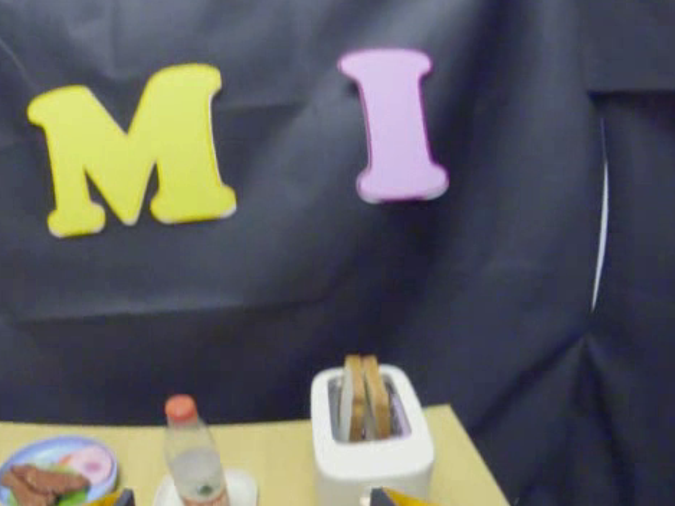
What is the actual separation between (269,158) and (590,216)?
59.7 centimetres

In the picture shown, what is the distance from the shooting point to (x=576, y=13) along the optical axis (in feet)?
2.29

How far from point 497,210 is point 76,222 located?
74.6 cm

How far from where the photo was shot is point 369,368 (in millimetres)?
518

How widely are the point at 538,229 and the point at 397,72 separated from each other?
401mm

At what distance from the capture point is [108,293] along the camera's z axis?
74.5cm

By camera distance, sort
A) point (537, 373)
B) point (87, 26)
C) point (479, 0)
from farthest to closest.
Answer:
point (537, 373), point (479, 0), point (87, 26)

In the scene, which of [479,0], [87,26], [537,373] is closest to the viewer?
[87,26]

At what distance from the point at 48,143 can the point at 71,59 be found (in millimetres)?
182

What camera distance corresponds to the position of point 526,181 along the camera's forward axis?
0.79 m

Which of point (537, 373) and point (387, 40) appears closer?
point (387, 40)

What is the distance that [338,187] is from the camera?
0.77m

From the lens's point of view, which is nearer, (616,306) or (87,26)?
(87,26)

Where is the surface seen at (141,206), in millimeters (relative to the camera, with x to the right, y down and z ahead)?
(-326, -97, 732)

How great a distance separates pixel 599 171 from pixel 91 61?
3.066 feet

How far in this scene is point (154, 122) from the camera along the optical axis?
2.333 feet

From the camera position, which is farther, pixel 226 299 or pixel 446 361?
pixel 446 361

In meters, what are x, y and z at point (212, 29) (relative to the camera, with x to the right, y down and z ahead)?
(-0.193, -0.450, 0.691)

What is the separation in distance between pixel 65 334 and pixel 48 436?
22.4cm

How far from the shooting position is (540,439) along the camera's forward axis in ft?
2.87

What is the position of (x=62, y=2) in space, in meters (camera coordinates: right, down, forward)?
(-0.469, -0.562, 0.622)

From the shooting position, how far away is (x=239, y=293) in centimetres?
77.9

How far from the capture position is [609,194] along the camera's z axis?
0.75 m
